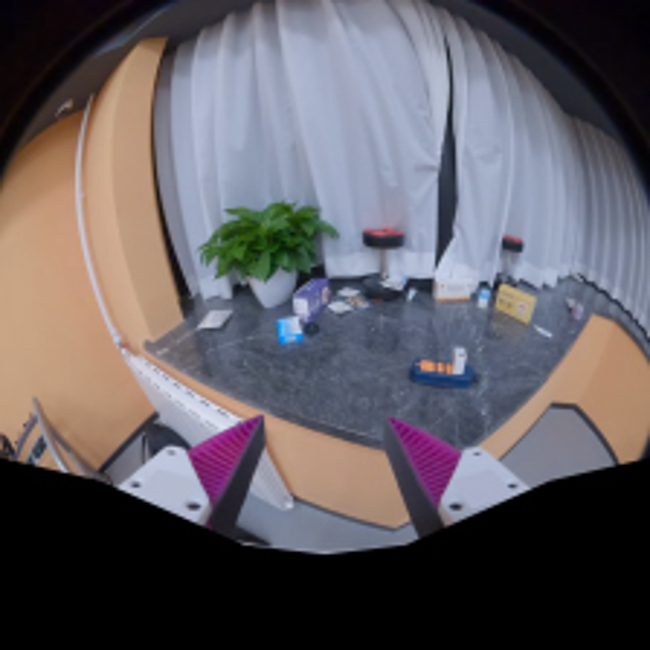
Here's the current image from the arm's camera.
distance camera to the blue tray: 58.8 cm
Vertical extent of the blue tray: 3.7 cm
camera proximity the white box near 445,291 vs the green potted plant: the green potted plant
